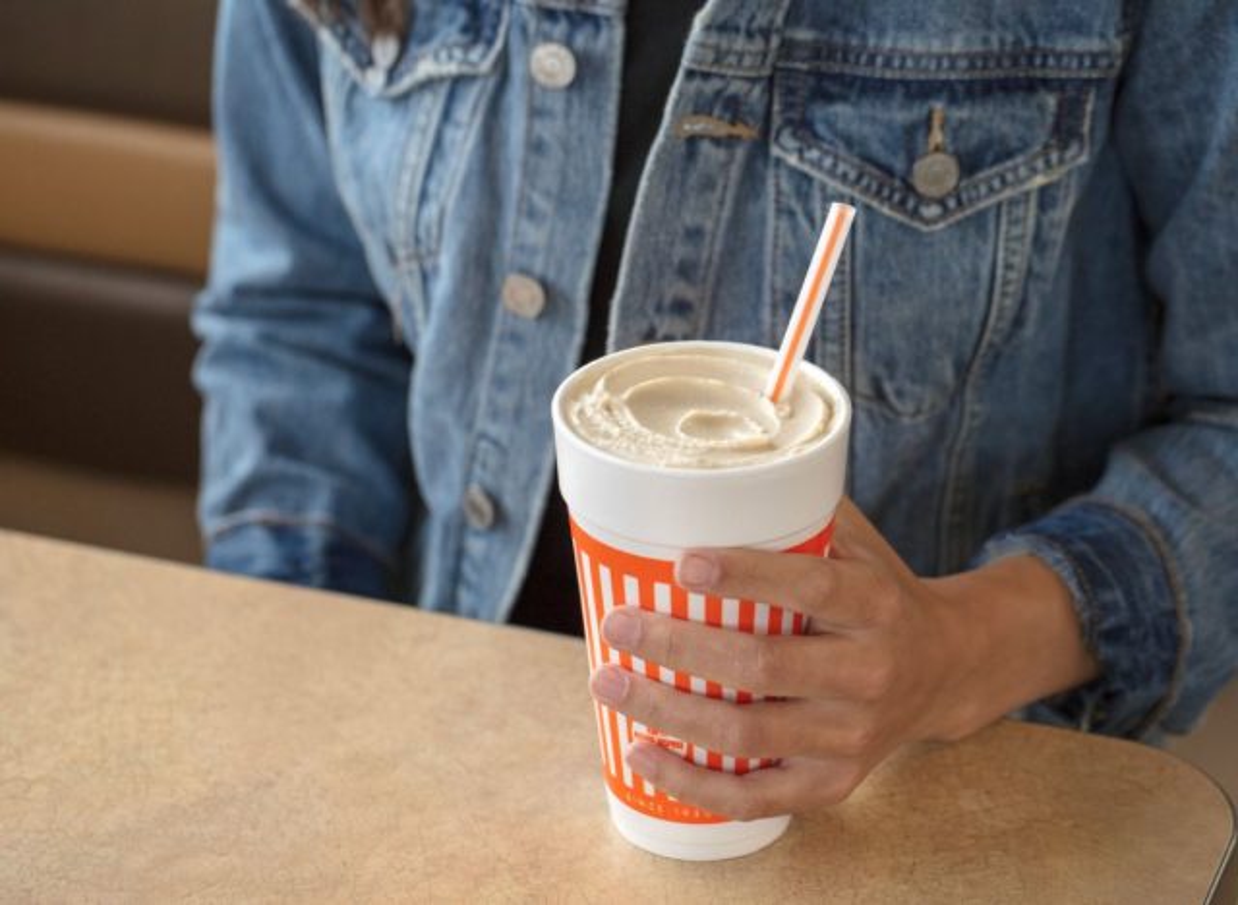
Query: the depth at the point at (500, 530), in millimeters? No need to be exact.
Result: From the viewpoint of this photo, the point at (500, 530) is 1188 millimetres away.
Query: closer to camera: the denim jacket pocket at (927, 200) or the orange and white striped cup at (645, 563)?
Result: The denim jacket pocket at (927, 200) and the orange and white striped cup at (645, 563) differ in depth, and the closer of them is the orange and white striped cup.
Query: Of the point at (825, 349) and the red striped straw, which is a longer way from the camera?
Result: Of the point at (825, 349) and the red striped straw, the more distant from the viewpoint is the point at (825, 349).
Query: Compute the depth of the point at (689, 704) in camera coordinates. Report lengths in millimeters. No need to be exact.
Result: The scene depth at the point at (689, 704) is 857 millimetres.
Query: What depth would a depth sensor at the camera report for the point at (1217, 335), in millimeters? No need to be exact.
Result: In this image, the depth of the point at (1217, 335) is roughly 1062 millimetres.
